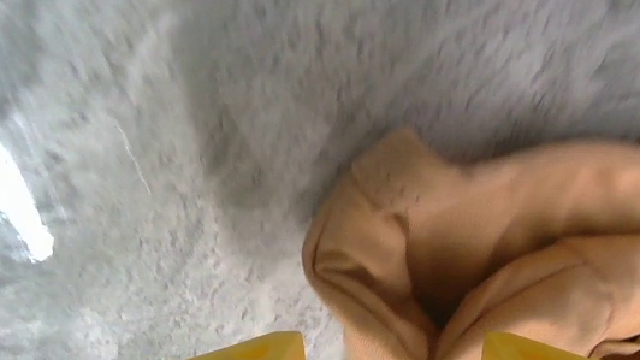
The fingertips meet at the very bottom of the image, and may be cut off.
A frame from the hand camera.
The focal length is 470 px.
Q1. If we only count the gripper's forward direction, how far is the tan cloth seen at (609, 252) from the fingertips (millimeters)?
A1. about 38 mm

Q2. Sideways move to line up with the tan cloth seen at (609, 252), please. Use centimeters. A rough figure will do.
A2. 6 cm right

